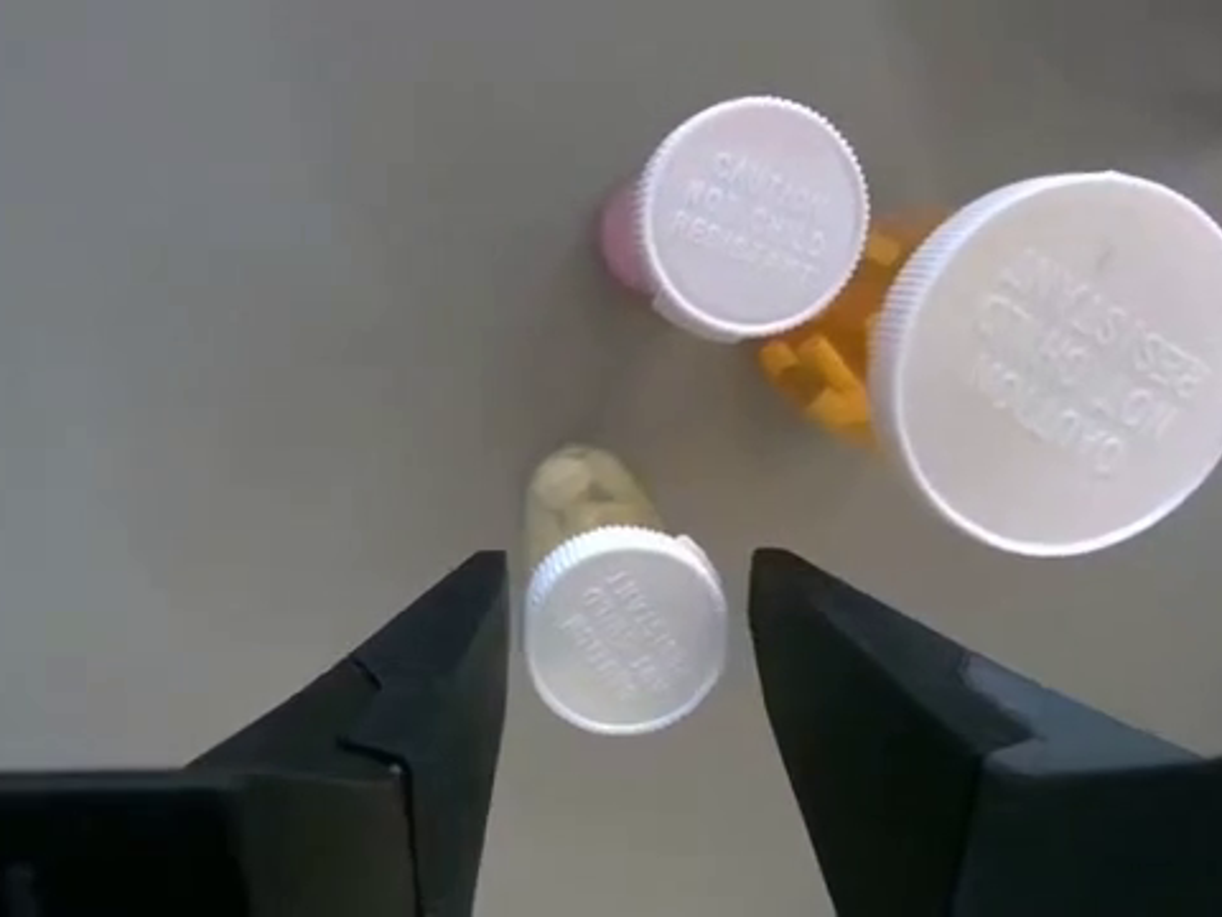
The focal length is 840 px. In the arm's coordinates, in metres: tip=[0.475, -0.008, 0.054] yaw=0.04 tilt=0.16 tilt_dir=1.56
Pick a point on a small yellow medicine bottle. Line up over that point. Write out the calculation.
Small yellow medicine bottle: pixel (622, 620)
Where the gripper would land: (653, 601)
Gap right in the picture ≈ -0.005 m
Gap up in the picture ≈ 0.001 m
Picture right, in the arm's axes = (cos(yaw), sin(yaw)) = (cos(0.04), sin(0.04)) = (0.999, 0.040)
Picture up, in the arm's axes = (-sin(yaw), cos(yaw)) = (-0.040, 0.999)
Move = gap right × picture right + gap up × picture up = -0.005 × (0.999, 0.040) + 0.001 × (-0.040, 0.999) = (-0.005, 0.001) m
New position = tip + move = (0.475, -0.008) + (-0.005, 0.001) = (0.470, -0.007) m
Distance to move = √((-0.005)² + 0.001²) = 0.005 m
Lined up before the move (within 0.02 m)? 0.005 < 0.02, so yes
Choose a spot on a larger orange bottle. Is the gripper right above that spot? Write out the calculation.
Larger orange bottle: pixel (1060, 357)
Where the gripper would land: (653, 601)
Gap right in the picture ≈ 0.044 m
Gap up in the picture ≈ 0.032 m
Picture right, in the arm's axes = (cos(yaw), sin(yaw)) = (cos(0.04), sin(0.04)) = (0.999, 0.040)
Picture up, in the arm's axes = (-sin(yaw), cos(yaw)) = (-0.040, 0.999)
Move = gap right × picture right + gap up × picture up = 0.044 × (0.999, 0.040) + 0.032 × (-0.040, 0.999) = (0.043, 0.034) m
New position = tip + move = (0.475, -0.008) + (0.043, 0.034) = (0.518, 0.026) m
Distance to move = √(0.043² + 0.034²) = 0.055 m
Lined up (within 0.02 m)? 0.055 ≥ 0.02, so no
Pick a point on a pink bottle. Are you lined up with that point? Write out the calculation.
Pink bottle: pixel (749, 184)
Where the gripper would land: (653, 601)
Gap right in the picture ≈ 0.008 m
Gap up in the picture ≈ 0.051 m
Picture right, in the arm's axes = (cos(yaw), sin(yaw)) = (cos(0.04), sin(0.04)) = (0.999, 0.040)
Picture up, in the arm's axes = (-sin(yaw), cos(yaw)) = (-0.040, 0.999)
Move = gap right × picture right + gap up × picture up = 0.008 × (0.999, 0.040) + 0.051 × (-0.040, 0.999) = (0.006, 0.051) m
New position = tip + move = (0.475, -0.008) + (0.006, 0.051) = (0.481, 0.043) m
Distance to move = √(0.006² + 0.051²) = 0.051 m
Lined up (within 0.02 m)? 0.051 ≥ 0.02, so no
